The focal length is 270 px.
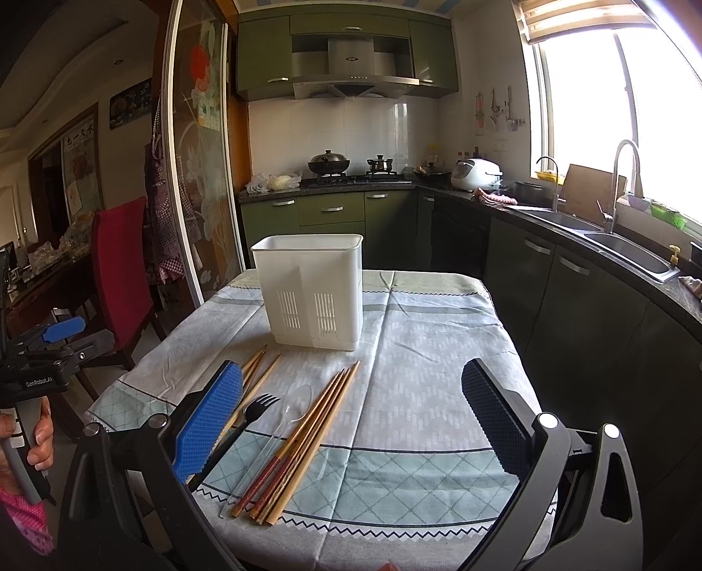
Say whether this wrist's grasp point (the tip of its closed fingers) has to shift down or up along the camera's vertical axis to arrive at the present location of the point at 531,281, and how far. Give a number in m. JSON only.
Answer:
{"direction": "up", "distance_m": 0.070}

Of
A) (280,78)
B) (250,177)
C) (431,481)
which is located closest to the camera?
(431,481)

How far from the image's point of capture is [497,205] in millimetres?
1038

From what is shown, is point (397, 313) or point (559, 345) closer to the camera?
point (397, 313)

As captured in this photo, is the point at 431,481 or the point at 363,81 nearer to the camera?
the point at 431,481

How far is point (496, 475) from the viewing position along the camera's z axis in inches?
7.52

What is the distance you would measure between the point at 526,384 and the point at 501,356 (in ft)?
0.201

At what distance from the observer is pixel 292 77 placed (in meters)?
1.486

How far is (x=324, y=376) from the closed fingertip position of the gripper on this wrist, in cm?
23.2

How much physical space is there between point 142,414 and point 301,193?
1698mm

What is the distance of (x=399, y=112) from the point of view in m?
2.022

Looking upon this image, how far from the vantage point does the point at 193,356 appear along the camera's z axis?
1.252 feet

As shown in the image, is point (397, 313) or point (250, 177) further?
point (250, 177)

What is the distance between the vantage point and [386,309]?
1.595 feet

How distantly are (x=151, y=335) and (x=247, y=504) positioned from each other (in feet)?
6.512

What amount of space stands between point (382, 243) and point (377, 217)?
0.694ft

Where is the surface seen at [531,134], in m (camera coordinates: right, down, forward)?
(1.132, -0.961, 1.178)

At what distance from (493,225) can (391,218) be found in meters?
0.952

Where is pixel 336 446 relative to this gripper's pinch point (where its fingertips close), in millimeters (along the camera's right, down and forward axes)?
(-14, 126, 120)

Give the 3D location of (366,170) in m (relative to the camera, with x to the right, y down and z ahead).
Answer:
(0.154, -1.050, 2.208)

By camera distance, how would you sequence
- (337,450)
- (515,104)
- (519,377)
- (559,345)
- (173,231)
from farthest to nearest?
(515,104), (173,231), (559,345), (519,377), (337,450)

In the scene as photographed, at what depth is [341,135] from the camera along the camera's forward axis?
6.758ft

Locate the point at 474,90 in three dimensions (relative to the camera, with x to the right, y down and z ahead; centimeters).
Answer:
(99.3, -158.0, 153.1)

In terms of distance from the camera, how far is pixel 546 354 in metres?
0.768

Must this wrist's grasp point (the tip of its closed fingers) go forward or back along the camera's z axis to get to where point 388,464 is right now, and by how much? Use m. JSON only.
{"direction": "forward", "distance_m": 0.096}

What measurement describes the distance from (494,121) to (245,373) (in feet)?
6.930

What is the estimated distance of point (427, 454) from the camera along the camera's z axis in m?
0.230
